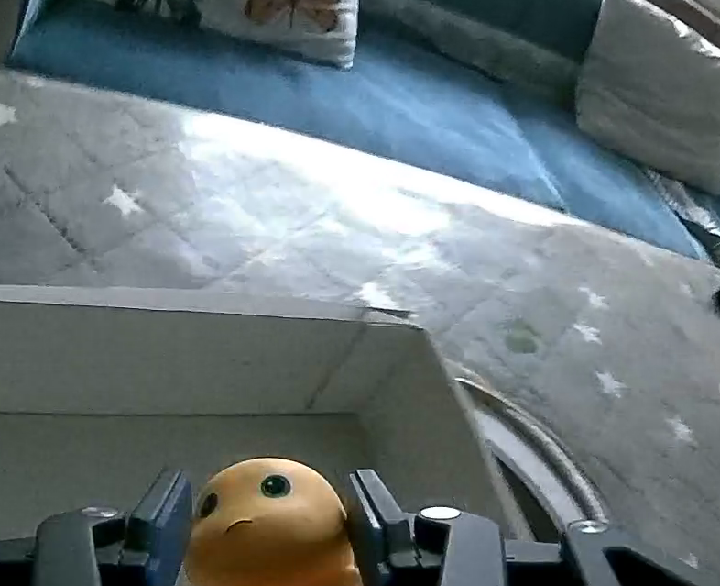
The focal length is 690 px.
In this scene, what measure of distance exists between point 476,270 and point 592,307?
0.107 metres

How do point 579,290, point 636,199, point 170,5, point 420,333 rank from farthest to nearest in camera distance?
1. point 636,199
2. point 170,5
3. point 579,290
4. point 420,333

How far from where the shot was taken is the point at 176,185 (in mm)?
405

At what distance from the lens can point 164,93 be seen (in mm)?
1071

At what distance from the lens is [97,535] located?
3.79 inches

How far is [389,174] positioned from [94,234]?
243 millimetres

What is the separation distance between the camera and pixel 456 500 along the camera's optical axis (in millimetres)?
267

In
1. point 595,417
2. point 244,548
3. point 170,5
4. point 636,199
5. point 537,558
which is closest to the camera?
point 537,558

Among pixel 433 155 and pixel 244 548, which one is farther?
pixel 433 155

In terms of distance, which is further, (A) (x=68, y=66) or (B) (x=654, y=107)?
(B) (x=654, y=107)

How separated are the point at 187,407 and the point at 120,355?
0.049 meters

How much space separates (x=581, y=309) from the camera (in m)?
0.497

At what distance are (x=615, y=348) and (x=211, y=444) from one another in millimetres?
324

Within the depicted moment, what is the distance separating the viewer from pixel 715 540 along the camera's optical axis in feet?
1.267

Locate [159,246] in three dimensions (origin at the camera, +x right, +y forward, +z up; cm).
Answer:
(-10.9, 36.2, 2.6)

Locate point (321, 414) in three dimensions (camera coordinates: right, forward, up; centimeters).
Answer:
(-1.8, 32.1, -5.7)

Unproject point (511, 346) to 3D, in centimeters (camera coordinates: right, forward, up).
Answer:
(9.8, 43.0, -3.3)

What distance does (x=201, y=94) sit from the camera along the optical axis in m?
1.116

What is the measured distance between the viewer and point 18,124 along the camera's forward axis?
15.14 inches

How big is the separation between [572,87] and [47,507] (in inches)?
75.07

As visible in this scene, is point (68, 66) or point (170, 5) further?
point (170, 5)

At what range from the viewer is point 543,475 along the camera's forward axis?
36.5cm

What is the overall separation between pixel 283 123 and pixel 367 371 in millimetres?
919
